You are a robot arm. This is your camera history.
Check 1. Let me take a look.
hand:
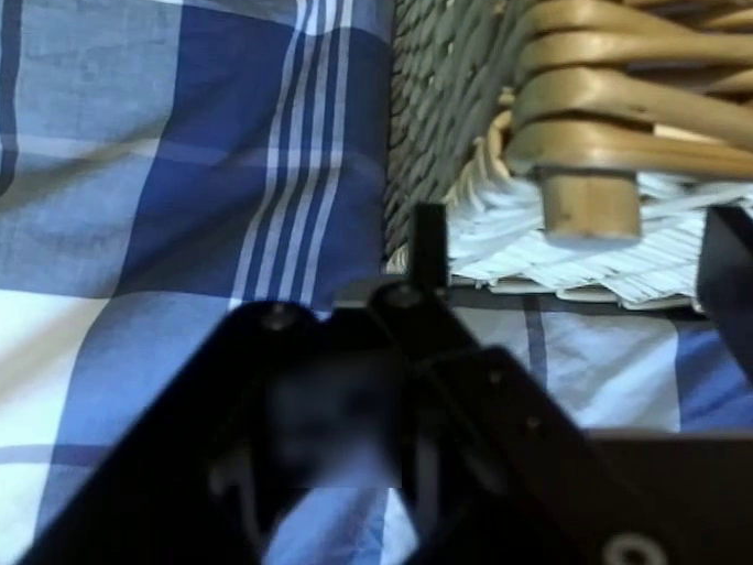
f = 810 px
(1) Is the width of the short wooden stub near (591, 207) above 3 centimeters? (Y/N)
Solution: N
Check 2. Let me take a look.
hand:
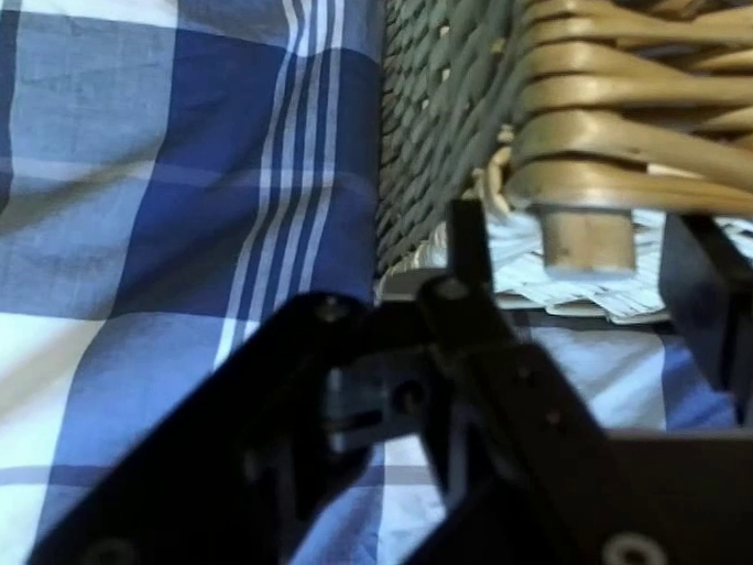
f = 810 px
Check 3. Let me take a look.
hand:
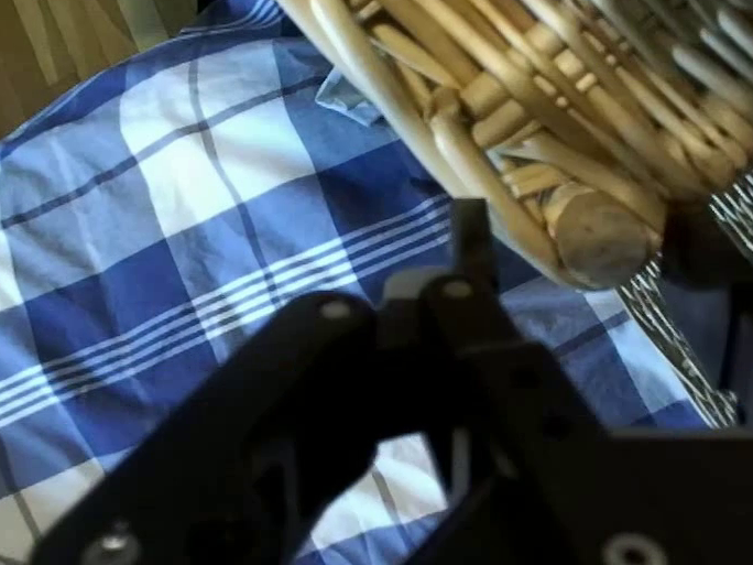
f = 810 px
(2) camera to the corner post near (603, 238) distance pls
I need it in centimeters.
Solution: 16.7
